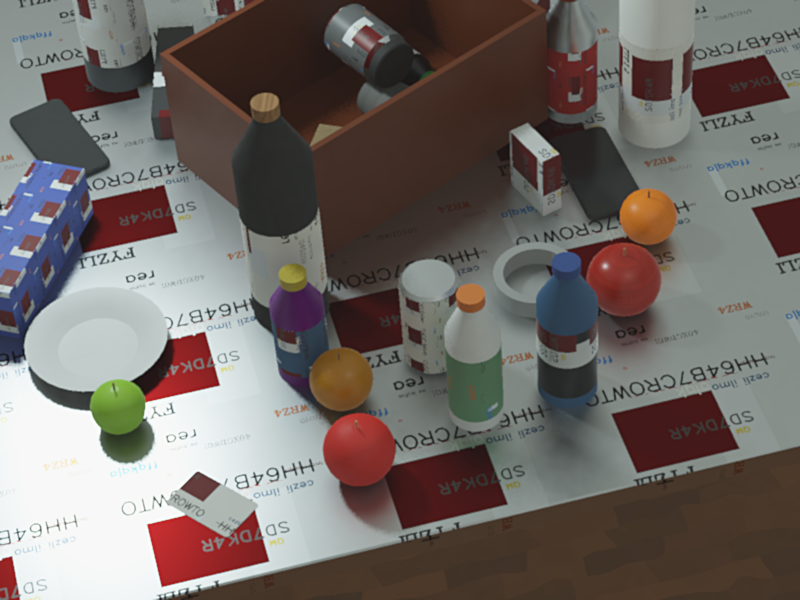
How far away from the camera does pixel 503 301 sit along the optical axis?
2.642 metres

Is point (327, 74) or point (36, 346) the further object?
point (327, 74)

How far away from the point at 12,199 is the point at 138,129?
0.803ft

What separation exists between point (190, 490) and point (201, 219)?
0.422 meters

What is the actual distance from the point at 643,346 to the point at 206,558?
1.806 ft

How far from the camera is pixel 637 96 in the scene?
2.772m

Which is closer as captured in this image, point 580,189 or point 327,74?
point 580,189

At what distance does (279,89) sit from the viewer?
9.515 feet

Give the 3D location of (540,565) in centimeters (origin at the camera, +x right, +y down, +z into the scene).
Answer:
(19.9, 37.6, 328.4)

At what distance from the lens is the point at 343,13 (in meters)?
2.814

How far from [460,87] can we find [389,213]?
0.173 m

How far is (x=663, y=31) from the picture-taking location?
8.831 ft

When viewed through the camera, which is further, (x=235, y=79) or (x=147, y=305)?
(x=235, y=79)

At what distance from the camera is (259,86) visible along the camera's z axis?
2872 mm

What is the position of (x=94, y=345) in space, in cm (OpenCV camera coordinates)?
(-34.8, 5.2, 263.9)

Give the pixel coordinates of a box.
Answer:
(38, 238)

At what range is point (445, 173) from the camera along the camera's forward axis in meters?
2.790

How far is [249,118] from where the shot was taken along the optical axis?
8.678ft
